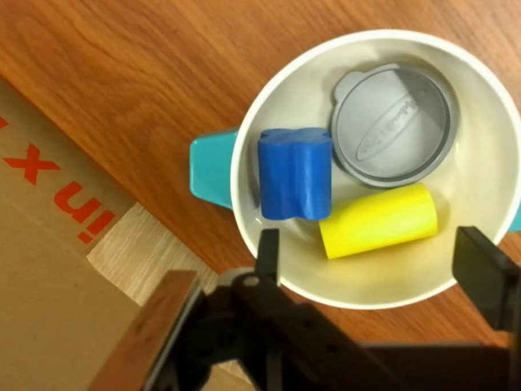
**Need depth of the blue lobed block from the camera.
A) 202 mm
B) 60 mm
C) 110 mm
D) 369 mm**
A

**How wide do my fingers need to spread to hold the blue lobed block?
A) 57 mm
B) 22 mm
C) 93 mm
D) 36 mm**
D

